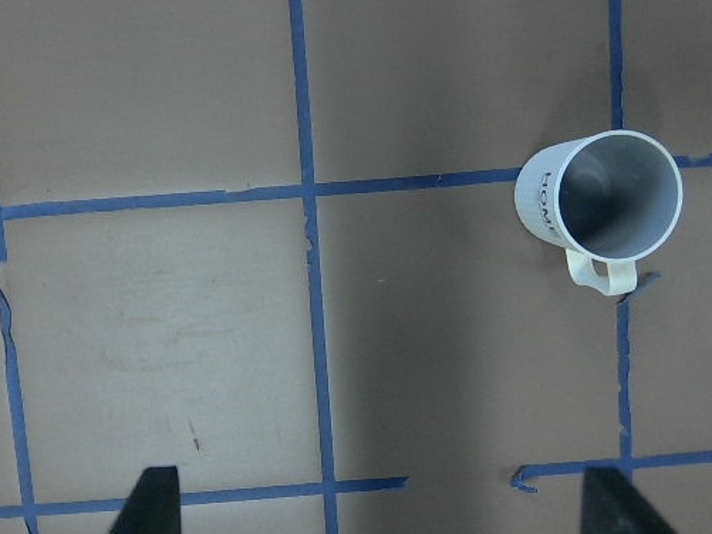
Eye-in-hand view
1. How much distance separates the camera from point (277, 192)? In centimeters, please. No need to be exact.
Roughly 50 cm from the viewpoint.
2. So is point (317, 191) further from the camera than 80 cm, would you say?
no
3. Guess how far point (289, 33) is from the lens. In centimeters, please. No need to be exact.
Roughly 49 cm from the viewpoint.
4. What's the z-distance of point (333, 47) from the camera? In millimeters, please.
Looks like 491 mm.
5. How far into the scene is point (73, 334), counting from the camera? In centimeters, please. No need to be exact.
About 51 cm.
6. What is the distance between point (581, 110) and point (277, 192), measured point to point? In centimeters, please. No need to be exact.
Close to 24 cm.
